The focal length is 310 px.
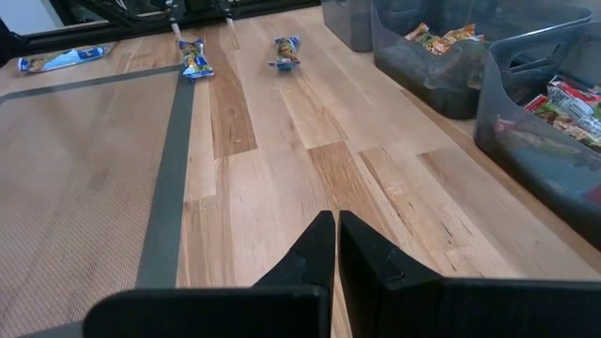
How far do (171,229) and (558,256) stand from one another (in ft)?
0.887

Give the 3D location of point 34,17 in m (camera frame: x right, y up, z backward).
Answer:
(-2.288, 1.284, -2.539)

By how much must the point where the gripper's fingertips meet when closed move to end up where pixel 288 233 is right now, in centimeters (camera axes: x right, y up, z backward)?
(-2.3, -2.8, -11.5)

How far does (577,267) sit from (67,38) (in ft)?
2.694

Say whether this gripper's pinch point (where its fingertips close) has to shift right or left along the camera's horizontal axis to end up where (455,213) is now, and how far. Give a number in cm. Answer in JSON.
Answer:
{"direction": "right", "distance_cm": 10.1}

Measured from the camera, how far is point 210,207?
249mm

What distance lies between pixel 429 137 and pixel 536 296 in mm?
279

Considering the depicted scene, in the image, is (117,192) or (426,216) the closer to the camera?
(426,216)

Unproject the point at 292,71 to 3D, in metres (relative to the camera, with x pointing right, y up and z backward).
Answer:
(-0.019, 0.138, -0.428)

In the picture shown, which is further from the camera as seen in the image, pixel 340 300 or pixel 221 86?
pixel 221 86

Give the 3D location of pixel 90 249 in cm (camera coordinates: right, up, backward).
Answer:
(-16.3, -6.0, -22.8)

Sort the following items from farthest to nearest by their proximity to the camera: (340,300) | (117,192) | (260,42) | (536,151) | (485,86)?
1. (260,42)
2. (117,192)
3. (485,86)
4. (536,151)
5. (340,300)

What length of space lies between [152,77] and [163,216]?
0.295 meters

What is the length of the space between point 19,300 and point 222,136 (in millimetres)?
201

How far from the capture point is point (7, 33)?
1.863 feet

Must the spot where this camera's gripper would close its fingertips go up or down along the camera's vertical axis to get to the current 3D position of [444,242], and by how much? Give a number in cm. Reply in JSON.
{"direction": "down", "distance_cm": 3.2}

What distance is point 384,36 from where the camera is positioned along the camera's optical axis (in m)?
0.382

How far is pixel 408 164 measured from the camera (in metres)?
0.268

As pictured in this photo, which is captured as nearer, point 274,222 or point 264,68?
point 274,222

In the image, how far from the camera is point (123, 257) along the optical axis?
220 millimetres

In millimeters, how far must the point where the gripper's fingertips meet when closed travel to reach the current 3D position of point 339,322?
96

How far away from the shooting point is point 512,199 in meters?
0.230

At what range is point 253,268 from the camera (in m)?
0.206

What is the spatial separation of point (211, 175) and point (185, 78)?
22.9 cm

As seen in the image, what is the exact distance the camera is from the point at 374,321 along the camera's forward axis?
6.3 cm

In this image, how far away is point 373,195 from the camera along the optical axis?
0.245m

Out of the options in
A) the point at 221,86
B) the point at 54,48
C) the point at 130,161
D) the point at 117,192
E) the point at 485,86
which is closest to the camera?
the point at 485,86
